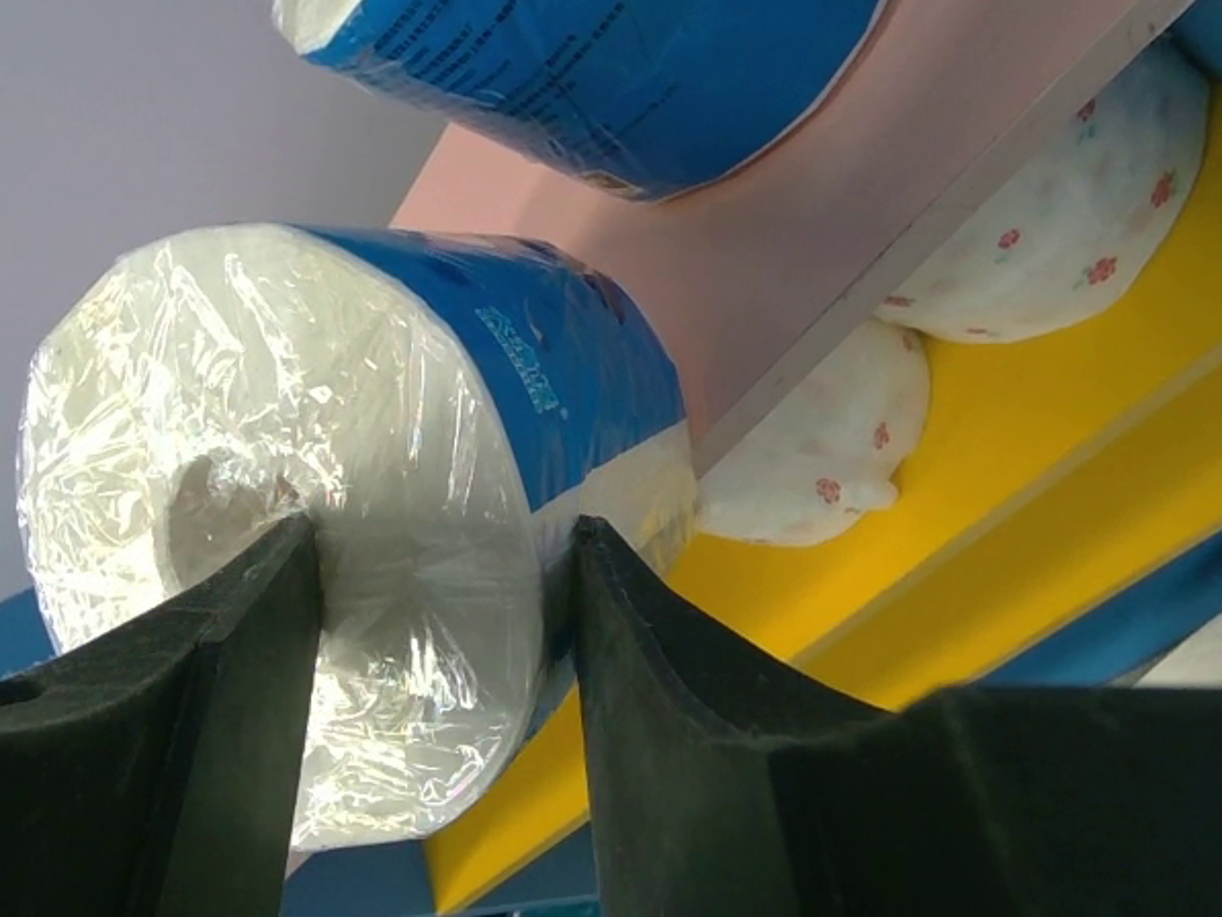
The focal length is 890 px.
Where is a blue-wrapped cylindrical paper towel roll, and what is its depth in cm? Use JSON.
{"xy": [631, 52], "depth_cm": 17.9}
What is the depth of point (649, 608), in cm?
10.0
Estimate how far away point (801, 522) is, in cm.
30.4
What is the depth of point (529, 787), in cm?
43.8
